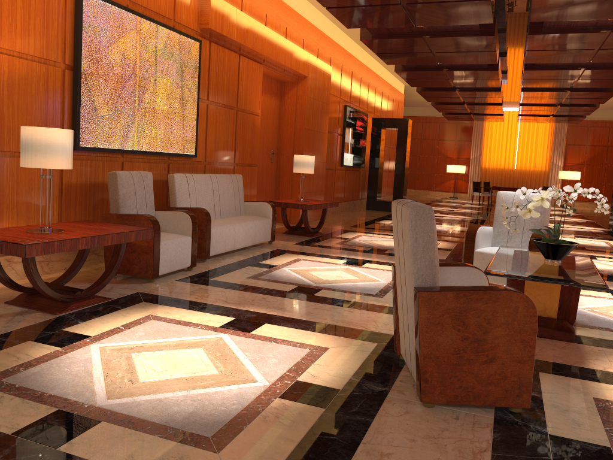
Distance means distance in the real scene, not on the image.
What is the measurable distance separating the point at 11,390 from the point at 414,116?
2432 cm

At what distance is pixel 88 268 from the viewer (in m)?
5.13

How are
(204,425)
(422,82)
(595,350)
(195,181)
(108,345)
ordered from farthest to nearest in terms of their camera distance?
1. (422,82)
2. (195,181)
3. (595,350)
4. (108,345)
5. (204,425)

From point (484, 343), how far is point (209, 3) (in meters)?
5.54

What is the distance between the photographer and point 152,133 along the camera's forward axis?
5849mm

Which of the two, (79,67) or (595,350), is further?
(79,67)

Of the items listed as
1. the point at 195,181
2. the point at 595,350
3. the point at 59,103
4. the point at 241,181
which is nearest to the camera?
the point at 595,350

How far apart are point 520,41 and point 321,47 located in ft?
15.3

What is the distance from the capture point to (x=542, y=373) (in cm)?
307

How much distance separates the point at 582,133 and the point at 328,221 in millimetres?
16911

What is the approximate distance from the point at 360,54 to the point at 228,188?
7.90 m

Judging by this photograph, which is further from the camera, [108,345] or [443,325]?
[108,345]

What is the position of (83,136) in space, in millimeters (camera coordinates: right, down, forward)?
(-2064, -665, 4909)

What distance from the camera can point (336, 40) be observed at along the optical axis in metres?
11.7

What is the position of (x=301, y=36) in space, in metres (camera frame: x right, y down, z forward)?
(-0.09, -3.15, 9.73)

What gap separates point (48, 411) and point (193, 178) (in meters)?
4.15

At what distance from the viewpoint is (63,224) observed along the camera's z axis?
4.24 m

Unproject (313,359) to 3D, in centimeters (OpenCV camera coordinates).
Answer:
(4, 87, 308)

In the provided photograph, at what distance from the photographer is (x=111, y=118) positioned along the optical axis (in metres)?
5.22

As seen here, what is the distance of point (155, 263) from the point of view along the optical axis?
4.67m

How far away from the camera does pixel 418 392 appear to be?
8.26 ft

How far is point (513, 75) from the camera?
15.9 metres

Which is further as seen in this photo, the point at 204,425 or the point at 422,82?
the point at 422,82
